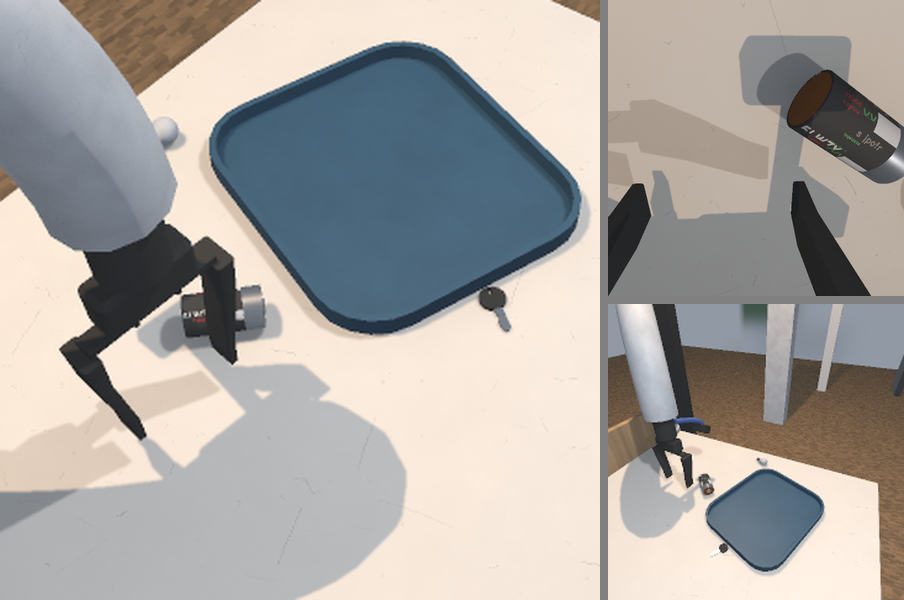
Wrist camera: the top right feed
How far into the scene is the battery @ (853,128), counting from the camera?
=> approx. 12.6 cm
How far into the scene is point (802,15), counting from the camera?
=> approx. 13.0 cm
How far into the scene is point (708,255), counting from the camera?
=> approx. 21.1 cm
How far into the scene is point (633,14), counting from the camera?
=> approx. 12.4 cm
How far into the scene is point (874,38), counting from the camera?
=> approx. 13.8 cm
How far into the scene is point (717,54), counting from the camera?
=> approx. 13.6 cm
